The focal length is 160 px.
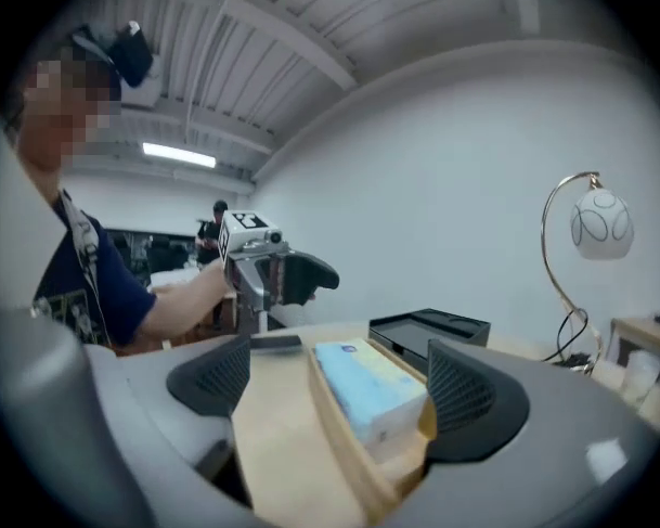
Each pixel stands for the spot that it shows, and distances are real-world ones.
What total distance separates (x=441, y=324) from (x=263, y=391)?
0.40 metres

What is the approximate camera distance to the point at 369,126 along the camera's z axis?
120.6 cm

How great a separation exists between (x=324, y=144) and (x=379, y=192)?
1.04m

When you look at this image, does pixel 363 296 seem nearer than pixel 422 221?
No

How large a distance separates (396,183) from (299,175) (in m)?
1.38

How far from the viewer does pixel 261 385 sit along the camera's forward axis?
0.24m

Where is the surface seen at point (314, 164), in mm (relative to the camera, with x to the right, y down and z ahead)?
(-182, -1175, 1749)

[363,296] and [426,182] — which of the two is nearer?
[426,182]

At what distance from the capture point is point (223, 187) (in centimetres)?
305.3

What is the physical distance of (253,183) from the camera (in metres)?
3.27

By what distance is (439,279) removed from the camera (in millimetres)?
897

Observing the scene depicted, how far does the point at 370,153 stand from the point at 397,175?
0.36m

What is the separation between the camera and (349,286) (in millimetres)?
1389

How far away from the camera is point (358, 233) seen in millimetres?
1323

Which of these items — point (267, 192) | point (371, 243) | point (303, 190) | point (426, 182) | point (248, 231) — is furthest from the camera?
point (267, 192)

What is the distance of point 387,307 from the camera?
1.15 meters

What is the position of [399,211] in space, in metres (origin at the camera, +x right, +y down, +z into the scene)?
(0.488, -0.368, 1.071)
